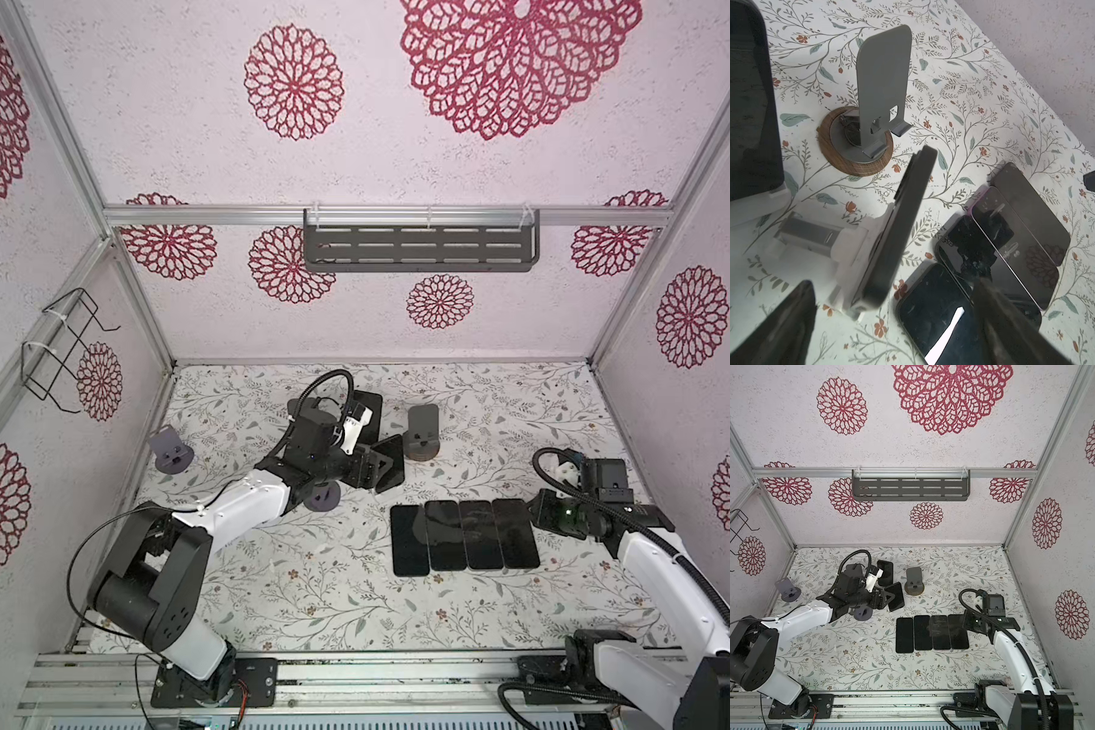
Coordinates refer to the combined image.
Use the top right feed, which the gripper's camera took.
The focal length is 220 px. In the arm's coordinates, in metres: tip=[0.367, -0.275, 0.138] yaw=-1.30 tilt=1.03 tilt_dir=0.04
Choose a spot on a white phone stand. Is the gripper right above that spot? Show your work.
White phone stand: pixel (855, 244)
Going straight down, the gripper lands at: (844, 298)
Offset right in the picture: about -0.011 m (as if seen from straight overhead; perspective puts the point's pixel right of the landing spot)
Offset up in the picture: about 0.029 m
Picture right, in the arm's axes = (cos(yaw), sin(yaw)) = (cos(-1.30), sin(-1.30)) = (0.267, -0.964)
Picture up, in the arm's axes = (-sin(yaw), cos(yaw)) = (0.964, 0.267)
Move = offset right * picture right + offset up * picture up = -0.011 * (0.267, -0.964) + 0.029 * (0.964, 0.267) = (0.025, 0.018) m
Target = tip + move = (0.367, -0.275) + (0.025, 0.018) = (0.392, -0.257) m
Distance to move = sqrt(0.025^2 + 0.018^2) = 0.031 m
Lined up (within 0.02 m)? 0.031 >= 0.02, so no
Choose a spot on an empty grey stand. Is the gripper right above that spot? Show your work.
Empty grey stand: pixel (882, 84)
Going straight down, the gripper lands at: (844, 298)
Offset right in the picture: about -0.002 m
Offset up in the picture: about 0.148 m
Picture right, in the arm's axes = (cos(yaw), sin(yaw)) = (cos(-1.30), sin(-1.30)) = (0.267, -0.964)
Picture up, in the arm's axes = (-sin(yaw), cos(yaw)) = (0.964, 0.267)
Move = offset right * picture right + offset up * picture up = -0.002 * (0.267, -0.964) + 0.148 * (0.964, 0.267) = (0.142, 0.041) m
Target = tip + move = (0.367, -0.275) + (0.142, 0.041) = (0.509, -0.234) m
Distance to move = sqrt(0.142^2 + 0.041^2) = 0.148 m
Lined up (within 0.02 m)? 0.148 >= 0.02, so no
